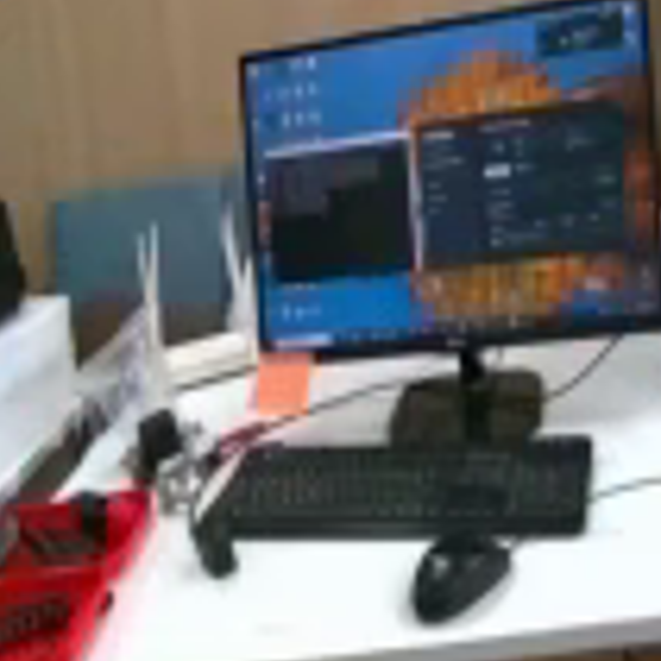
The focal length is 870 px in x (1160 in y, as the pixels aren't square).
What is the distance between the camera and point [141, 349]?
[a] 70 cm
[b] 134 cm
b
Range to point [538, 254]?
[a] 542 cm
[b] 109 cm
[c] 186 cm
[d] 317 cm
b
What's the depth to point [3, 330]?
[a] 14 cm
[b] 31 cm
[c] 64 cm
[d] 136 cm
d
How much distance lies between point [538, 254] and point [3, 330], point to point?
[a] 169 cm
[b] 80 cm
b
